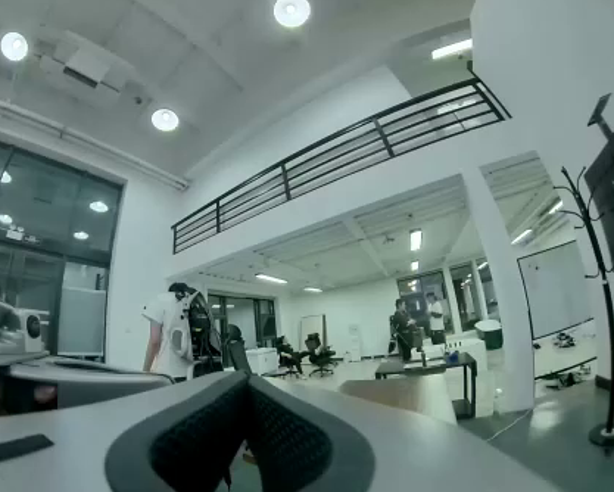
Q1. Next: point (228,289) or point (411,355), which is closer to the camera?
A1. point (411,355)

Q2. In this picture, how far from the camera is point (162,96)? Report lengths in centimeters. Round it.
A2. 349 cm

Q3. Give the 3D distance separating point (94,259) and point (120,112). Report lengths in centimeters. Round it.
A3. 327 cm

